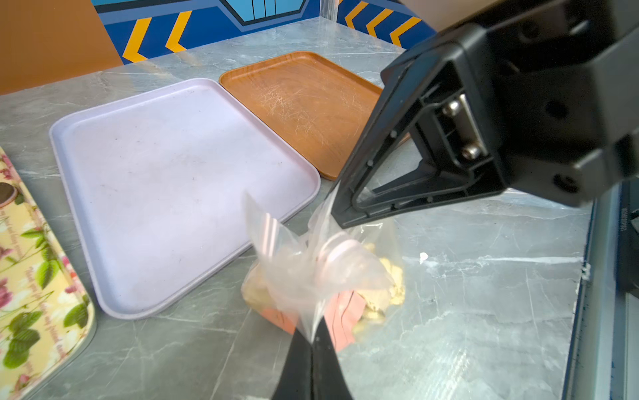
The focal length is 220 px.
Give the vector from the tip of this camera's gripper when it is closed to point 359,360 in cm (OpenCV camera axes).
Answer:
(3.6, 6.6, 7.4)

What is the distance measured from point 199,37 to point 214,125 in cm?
33.5

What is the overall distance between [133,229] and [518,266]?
1.258ft

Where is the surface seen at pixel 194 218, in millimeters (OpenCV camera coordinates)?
(-122, 21, 230)

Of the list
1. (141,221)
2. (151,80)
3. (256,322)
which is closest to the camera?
(256,322)

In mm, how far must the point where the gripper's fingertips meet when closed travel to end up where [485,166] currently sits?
98

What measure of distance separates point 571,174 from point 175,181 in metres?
0.305

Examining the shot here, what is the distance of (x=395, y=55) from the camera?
0.532 metres

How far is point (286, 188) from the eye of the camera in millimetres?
262

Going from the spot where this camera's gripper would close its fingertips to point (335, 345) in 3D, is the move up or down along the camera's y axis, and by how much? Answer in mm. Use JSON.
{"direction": "down", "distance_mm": 39}

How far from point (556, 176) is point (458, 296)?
160 millimetres

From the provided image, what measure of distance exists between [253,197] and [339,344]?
16.1cm

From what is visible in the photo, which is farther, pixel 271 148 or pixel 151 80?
pixel 151 80

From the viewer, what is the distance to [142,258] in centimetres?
20.1

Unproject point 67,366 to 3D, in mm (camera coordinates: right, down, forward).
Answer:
(-171, 111, 155)

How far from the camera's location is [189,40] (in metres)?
0.503

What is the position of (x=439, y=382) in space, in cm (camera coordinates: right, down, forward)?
(9.4, 12.9, 16.5)

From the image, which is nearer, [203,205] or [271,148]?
[203,205]

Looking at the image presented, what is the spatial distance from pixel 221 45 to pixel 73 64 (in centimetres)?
26.5

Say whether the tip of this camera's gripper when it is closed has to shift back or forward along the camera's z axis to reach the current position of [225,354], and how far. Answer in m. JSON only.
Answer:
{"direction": "forward", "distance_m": 0.071}

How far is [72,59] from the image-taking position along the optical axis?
39.2 cm

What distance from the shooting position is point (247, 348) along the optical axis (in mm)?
169

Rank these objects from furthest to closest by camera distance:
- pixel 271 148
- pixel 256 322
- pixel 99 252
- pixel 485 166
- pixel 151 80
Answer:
pixel 151 80 > pixel 271 148 > pixel 99 252 > pixel 256 322 > pixel 485 166

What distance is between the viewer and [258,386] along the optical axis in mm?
157

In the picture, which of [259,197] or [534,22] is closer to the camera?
[534,22]

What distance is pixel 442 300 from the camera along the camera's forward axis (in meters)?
0.200

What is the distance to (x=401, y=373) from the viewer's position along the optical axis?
166 mm
